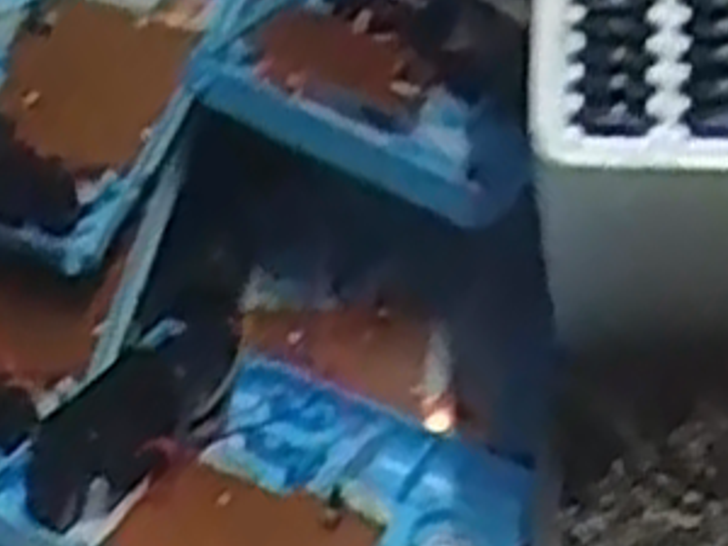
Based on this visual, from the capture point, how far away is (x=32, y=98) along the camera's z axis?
0.701m

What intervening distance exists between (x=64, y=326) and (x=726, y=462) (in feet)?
0.807

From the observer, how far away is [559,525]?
0.575 metres

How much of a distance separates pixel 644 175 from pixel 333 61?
281mm

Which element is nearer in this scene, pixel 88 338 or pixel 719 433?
pixel 719 433

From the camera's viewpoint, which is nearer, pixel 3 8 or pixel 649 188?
pixel 649 188

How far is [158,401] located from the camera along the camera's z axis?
0.589 metres

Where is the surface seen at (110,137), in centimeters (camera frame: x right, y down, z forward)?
(-10.1, -5.4, 71.0)

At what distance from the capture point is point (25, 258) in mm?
666

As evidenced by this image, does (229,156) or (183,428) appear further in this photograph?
(229,156)

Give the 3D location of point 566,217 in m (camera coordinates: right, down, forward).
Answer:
(0.064, -0.018, 0.560)

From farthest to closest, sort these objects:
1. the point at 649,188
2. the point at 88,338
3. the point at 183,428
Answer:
1. the point at 88,338
2. the point at 183,428
3. the point at 649,188

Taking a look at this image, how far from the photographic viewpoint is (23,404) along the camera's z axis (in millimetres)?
654

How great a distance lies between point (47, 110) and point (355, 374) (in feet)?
0.527

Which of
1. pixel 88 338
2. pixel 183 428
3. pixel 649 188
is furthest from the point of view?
pixel 88 338

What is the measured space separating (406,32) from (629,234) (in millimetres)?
237

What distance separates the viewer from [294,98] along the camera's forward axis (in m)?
0.699

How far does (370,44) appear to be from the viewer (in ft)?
2.532

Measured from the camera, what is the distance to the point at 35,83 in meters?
0.703

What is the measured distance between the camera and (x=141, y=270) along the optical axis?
0.687 metres

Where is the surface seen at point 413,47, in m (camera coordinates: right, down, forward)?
(0.022, -0.099, 0.781)

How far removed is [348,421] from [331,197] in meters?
0.100

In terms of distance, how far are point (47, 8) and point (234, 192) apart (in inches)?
4.22
